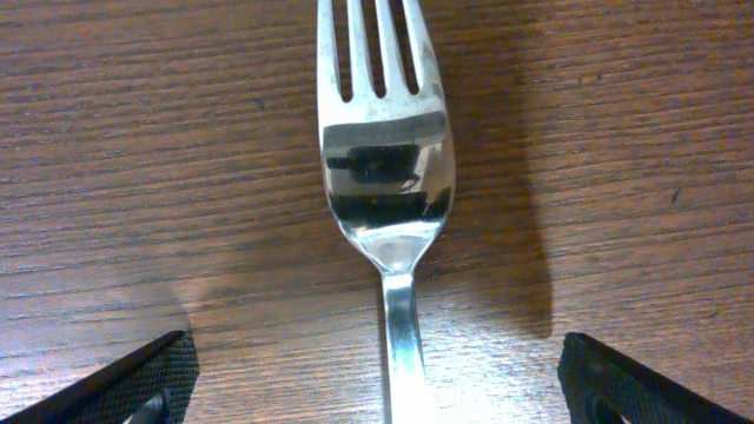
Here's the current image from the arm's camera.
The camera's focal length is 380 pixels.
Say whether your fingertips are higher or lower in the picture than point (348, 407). higher
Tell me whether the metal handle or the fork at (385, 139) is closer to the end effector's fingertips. metal handle
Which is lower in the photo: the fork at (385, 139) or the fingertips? the fingertips
